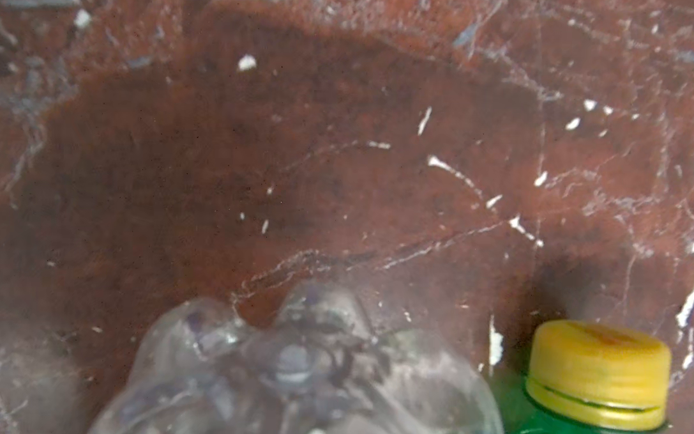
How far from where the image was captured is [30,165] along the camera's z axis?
3.07 inches

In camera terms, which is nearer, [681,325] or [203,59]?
[203,59]

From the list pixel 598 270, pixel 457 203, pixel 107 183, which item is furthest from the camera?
pixel 598 270

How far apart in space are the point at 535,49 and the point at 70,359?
0.417 feet

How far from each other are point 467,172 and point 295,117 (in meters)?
0.05

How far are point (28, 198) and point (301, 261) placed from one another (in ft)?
0.19

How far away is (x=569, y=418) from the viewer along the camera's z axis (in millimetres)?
110

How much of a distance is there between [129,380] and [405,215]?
0.07 m

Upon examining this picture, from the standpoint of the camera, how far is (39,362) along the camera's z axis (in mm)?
83

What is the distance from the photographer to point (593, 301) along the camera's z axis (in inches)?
5.42

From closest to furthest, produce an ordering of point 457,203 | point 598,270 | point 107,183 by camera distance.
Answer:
point 107,183 → point 457,203 → point 598,270

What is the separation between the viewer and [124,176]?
85 millimetres

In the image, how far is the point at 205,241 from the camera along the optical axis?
9.2 centimetres

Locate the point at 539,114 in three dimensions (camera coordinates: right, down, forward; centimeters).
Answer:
(4.7, -2.3, 11.9)

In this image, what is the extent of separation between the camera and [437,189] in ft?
0.37

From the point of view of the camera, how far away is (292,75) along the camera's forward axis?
94 mm

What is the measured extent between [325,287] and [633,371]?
0.07m

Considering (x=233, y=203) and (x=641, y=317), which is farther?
(x=641, y=317)

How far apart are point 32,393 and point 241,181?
0.209 feet

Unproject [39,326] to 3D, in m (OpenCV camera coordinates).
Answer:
(-0.066, 0.022, 0.082)

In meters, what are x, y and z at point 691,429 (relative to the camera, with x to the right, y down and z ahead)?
(0.127, 0.075, 0.168)

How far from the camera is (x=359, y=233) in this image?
0.11 metres

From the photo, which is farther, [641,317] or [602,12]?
[641,317]
